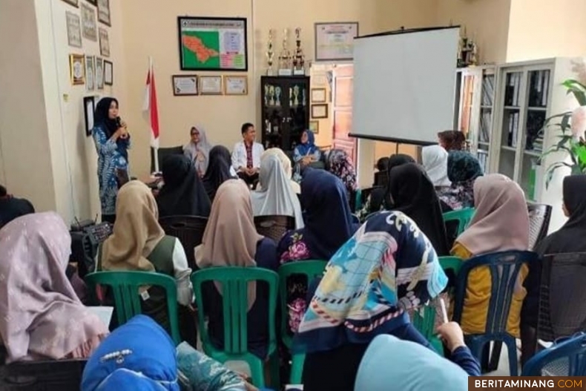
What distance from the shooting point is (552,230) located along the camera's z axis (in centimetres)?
448

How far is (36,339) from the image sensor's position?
1.52 meters

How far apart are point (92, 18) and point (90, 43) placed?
1.07 feet

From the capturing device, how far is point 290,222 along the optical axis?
116 inches

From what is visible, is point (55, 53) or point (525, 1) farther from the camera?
point (525, 1)

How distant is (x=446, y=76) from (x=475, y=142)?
0.93m

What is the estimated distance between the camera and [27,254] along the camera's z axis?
5.13ft

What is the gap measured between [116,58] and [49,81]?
8.58ft

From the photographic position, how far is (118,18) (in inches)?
238

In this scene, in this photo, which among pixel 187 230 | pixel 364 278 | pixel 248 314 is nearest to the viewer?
pixel 364 278

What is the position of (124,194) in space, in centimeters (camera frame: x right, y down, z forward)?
(-77, -1, 214)

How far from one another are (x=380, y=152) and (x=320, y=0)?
271cm

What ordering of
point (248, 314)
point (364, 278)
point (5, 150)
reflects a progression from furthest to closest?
point (5, 150)
point (248, 314)
point (364, 278)

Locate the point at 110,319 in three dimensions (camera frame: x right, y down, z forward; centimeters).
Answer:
(-73, 50, 188)

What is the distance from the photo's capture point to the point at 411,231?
4.06 feet

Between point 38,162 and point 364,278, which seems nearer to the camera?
point 364,278

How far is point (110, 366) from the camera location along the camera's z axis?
2.86 ft

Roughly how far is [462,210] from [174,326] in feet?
6.39

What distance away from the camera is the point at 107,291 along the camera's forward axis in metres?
2.02

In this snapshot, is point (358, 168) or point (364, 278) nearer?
point (364, 278)

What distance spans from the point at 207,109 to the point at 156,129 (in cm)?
83

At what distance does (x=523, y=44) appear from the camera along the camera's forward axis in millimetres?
4883

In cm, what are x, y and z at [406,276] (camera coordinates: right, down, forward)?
(30, 22, 125)
